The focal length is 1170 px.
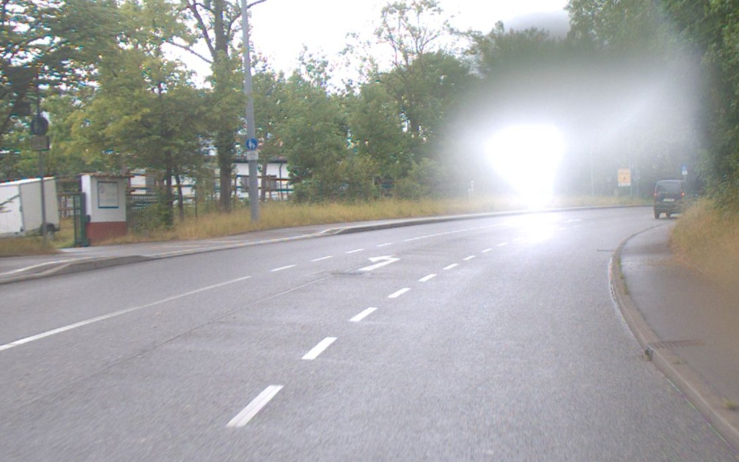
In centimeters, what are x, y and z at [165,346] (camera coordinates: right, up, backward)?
(-192, -104, -1123)

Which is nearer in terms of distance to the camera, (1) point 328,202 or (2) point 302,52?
(1) point 328,202

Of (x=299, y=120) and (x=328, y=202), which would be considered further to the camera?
(x=299, y=120)

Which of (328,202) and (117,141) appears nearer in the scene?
(117,141)

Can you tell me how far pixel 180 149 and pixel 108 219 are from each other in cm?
334

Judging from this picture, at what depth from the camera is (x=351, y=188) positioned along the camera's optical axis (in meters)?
61.7

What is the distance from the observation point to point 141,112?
115 ft

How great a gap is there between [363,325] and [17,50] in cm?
1541

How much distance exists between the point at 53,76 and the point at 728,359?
17537 millimetres

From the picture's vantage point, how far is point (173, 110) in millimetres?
35691

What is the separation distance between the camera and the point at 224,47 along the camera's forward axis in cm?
4446

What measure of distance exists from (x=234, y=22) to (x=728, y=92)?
27.0m

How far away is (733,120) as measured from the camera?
1994 centimetres

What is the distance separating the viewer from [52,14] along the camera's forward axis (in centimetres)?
2464

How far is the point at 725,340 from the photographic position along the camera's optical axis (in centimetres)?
1060

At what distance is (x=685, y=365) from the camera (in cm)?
954

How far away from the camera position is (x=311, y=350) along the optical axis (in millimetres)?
10965

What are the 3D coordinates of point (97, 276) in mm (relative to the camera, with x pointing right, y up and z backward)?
(-4380, -692, -19136)

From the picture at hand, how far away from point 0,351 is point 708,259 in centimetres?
1194

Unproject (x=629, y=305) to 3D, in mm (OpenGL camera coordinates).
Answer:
(3221, -881, -14305)

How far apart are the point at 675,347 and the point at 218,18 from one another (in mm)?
34320

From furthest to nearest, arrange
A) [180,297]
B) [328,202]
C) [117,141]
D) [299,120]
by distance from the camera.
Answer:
[299,120]
[328,202]
[117,141]
[180,297]

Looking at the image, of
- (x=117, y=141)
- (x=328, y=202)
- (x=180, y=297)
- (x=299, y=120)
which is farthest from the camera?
(x=299, y=120)
